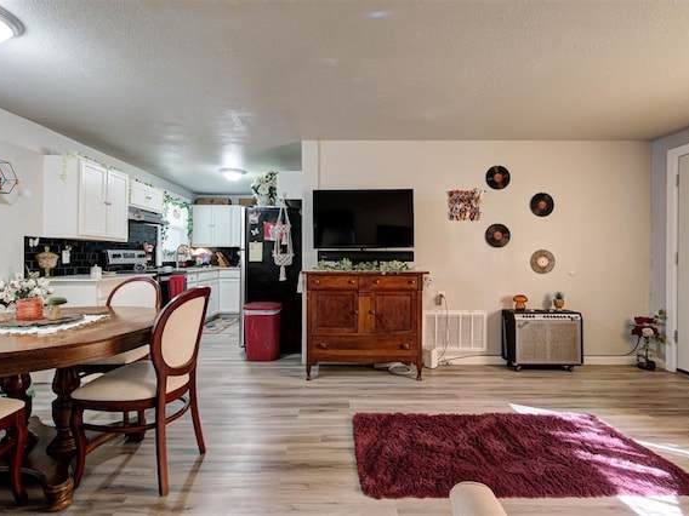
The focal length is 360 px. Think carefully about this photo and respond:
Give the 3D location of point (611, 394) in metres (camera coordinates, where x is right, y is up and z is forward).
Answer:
(2.29, -1.17, 3.10)

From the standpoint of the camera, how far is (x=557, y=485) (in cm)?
185

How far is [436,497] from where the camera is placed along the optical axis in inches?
68.9

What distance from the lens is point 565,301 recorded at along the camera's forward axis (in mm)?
3989

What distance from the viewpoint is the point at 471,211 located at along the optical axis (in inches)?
157

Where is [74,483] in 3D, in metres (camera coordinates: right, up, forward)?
(-1.34, -1.12, 1.74)

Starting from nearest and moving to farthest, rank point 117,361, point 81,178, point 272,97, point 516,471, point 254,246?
point 516,471, point 117,361, point 272,97, point 81,178, point 254,246

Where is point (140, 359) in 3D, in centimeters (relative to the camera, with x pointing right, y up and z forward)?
(-142, -70, 245)

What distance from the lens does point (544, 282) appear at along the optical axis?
13.1ft

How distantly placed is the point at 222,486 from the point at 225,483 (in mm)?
20

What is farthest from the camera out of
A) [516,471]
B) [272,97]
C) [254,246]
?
[254,246]

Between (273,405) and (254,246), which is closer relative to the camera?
(273,405)

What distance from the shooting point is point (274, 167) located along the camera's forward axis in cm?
507

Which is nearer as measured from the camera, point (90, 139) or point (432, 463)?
point (432, 463)

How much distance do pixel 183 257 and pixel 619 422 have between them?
6.52 meters

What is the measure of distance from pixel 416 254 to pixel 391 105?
164 cm

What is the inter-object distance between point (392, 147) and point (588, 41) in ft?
6.75

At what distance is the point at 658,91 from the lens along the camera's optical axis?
9.05 feet

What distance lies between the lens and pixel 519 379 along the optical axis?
11.3ft

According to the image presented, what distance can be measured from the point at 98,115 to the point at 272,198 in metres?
1.89

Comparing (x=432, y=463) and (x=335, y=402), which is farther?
(x=335, y=402)

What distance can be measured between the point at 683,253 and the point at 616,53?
8.34 ft

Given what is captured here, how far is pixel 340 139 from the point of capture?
3.93 metres
